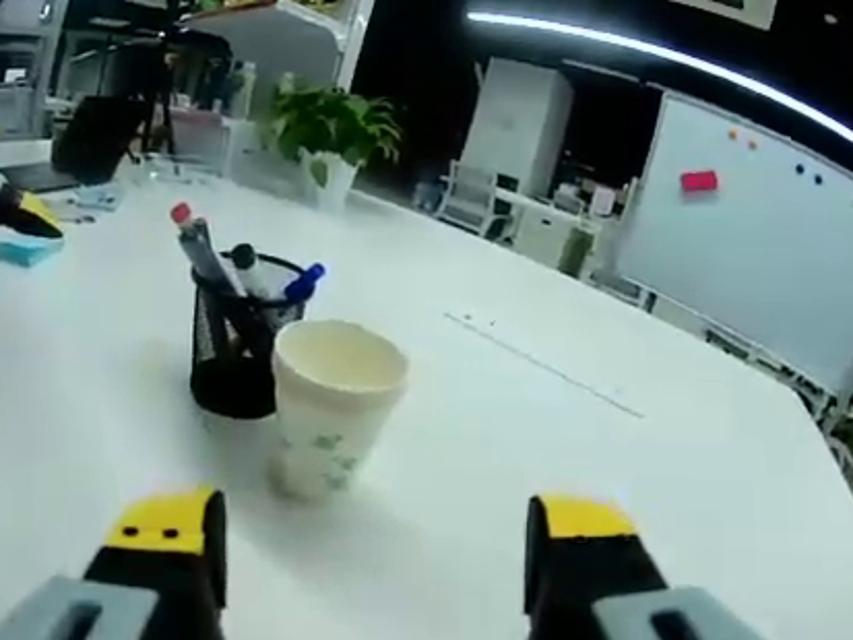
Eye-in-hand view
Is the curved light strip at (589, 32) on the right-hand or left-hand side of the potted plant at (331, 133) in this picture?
right
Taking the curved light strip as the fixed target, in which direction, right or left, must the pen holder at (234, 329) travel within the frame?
right
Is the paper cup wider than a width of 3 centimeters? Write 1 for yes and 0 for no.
1
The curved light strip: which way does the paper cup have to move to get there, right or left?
right
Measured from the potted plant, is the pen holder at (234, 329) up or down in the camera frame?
down
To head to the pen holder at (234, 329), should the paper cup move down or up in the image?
up
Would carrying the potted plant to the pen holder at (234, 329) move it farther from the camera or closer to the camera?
closer
